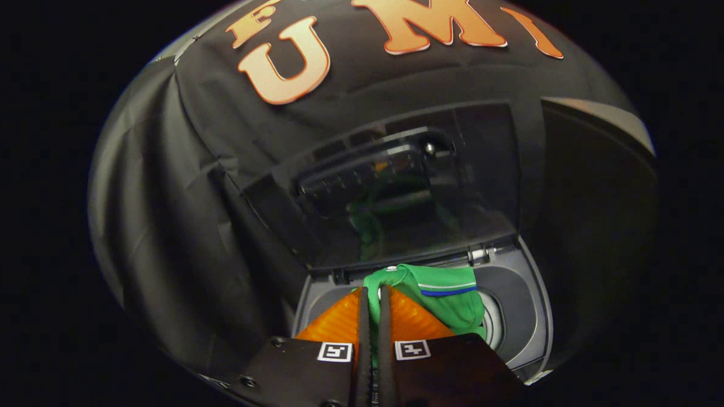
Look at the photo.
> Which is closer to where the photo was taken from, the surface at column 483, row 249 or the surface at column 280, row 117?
The surface at column 483, row 249.
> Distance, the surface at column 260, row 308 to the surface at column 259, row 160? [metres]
0.625 m.
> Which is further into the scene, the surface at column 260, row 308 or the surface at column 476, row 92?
The surface at column 260, row 308.
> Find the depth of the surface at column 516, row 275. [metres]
0.184 m.
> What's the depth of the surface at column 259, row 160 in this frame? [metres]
0.662 m.
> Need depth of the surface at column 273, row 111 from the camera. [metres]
0.534 m.
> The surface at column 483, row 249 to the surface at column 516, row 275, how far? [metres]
0.074 m.
